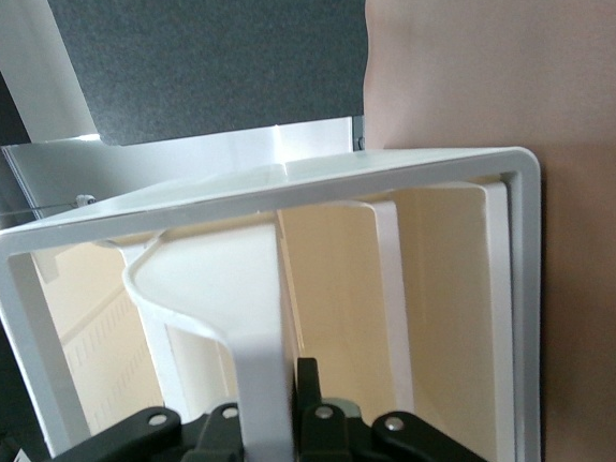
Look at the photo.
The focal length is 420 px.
Next: pixel <118, 369> or pixel <609, 421>, which is closer to the camera? Tell me briefly.
Answer:
Pixel <609, 421> sits closer.
From the camera's viewpoint, is pixel <237, 278> closer in than pixel <118, 413>?
Answer:
Yep.
How far is pixel <293, 421> from where the picture was taken, in centimetres? Tell me briefly.
Answer:
Pixel <293, 421> sits about 11 cm away.
is pixel <189, 194> closer than 10 cm to the camera
Answer:
Nope.
Pixel <99, 447>: more than 18 cm from the lens or not?
Answer:
Nope.
